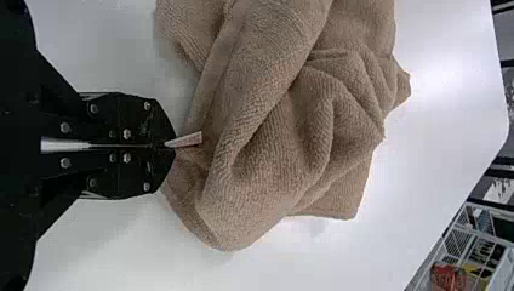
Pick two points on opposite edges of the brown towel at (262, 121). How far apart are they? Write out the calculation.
Real span ≈ 14.9 cm
Endpoints: (186, 125), (385, 116)
Span in the image = √((385 − 186)² + (125 − 116)²) = 199 px
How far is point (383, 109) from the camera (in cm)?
23.5
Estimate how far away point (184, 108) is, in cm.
20.4
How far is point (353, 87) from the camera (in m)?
0.187
